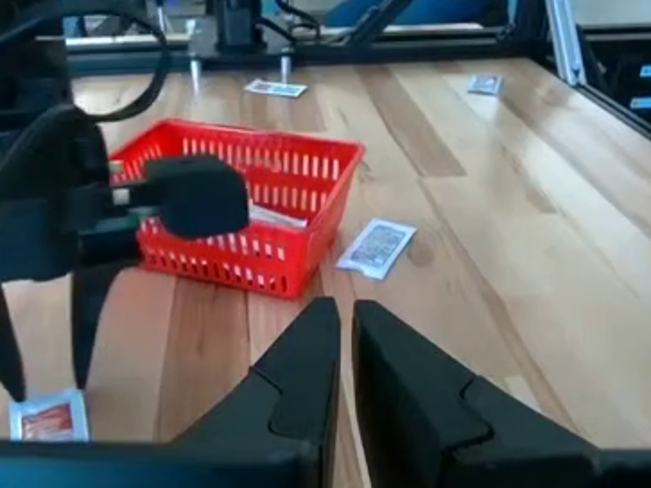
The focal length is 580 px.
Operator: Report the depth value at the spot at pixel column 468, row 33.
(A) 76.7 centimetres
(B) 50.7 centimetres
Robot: (A) 76.7 centimetres
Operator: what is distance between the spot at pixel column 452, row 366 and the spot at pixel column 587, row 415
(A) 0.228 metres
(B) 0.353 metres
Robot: (A) 0.228 metres
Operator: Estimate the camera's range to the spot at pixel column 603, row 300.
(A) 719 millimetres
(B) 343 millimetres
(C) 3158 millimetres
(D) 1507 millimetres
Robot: (B) 343 millimetres
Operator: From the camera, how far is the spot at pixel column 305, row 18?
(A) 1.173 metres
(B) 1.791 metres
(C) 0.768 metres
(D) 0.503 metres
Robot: (C) 0.768 metres
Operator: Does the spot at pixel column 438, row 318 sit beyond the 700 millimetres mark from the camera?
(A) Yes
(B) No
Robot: (B) No
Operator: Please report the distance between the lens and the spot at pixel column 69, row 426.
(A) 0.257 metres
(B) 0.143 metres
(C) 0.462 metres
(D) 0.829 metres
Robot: (A) 0.257 metres
